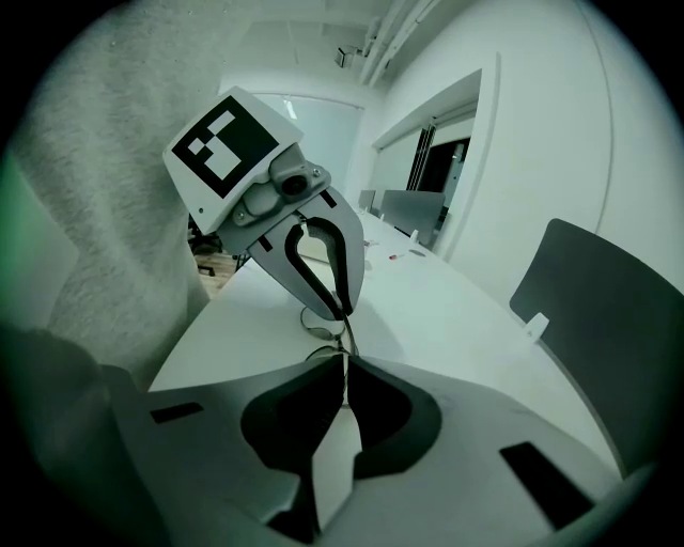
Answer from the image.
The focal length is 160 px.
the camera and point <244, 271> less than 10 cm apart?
Nope
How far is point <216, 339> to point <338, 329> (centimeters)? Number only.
13.0
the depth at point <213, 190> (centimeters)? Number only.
8.0
